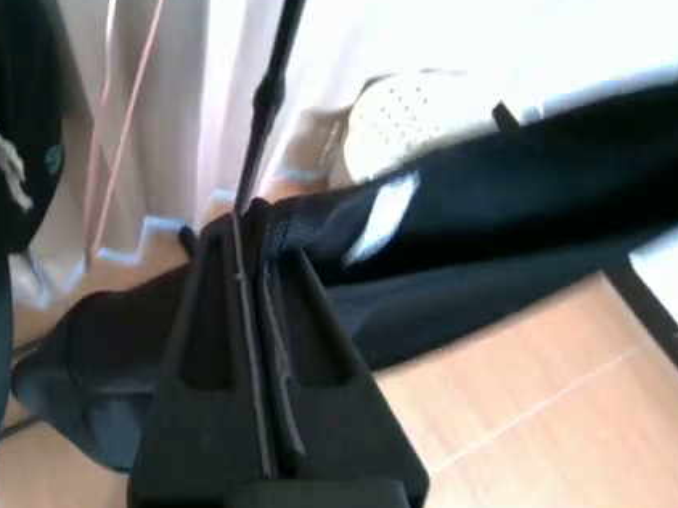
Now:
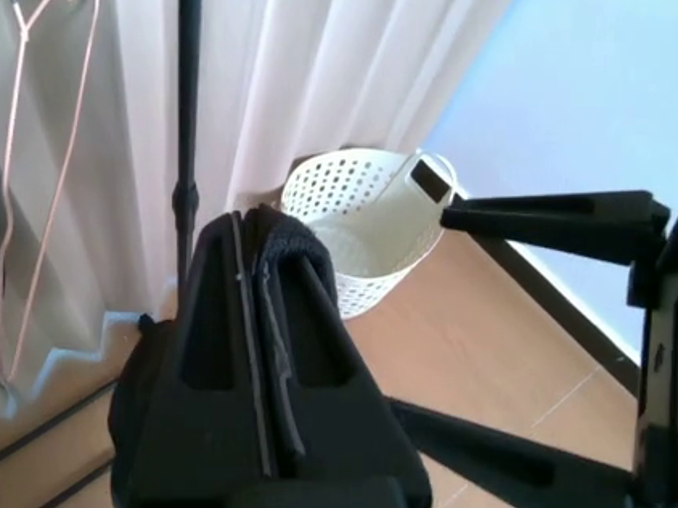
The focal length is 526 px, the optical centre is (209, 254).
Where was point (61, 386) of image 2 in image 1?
[95, 286]
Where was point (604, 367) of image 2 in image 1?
[657, 342]
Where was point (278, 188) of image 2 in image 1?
[347, 108]
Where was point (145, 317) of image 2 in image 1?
[186, 229]
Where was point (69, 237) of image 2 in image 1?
[124, 132]
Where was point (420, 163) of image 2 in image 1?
[500, 103]
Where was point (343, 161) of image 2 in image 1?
[417, 88]
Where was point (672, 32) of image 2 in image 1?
out of view
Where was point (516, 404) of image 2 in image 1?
[555, 365]
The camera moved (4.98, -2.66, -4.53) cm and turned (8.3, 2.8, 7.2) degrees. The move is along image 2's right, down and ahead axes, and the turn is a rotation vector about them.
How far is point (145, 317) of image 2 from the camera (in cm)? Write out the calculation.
In image 1: (186, 229)
Lens distortion: small
Without the rotation = (186, 229) rotated by (-8.3, -2.8, -7.2) degrees = (162, 310)
Shift in x = 162 − 145 = 17 px
Pixels from centre = 162 − 209 = -47 px
Depth = (focal length × move right − pixels from centre × move ahead) / shift = (526 × 4.98 − (-47) × (-4.53)) / 17 = (2619.48 − 212.91) / 17 = 2406.57 / 17 = 141.6 cm
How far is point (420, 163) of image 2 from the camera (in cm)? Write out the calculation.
In image 1: (500, 103)
Lens distortion: small
Without the rotation = (500, 103) rotated by (-8.3, -2.8, -7.2) degrees = (443, 154)
Shift in x = 443 − 420 = 23 px
Pixels from centre = 443 − 209 = 234 px
Depth = (focal length × move right − pixels from centre × move ahead) / shift = (526 × 4.98 − 234 × (-4.53)) / 23 = (2619.48 − (-1060.02)) / 23 = 3679.5 / 23 = 160.0 cm
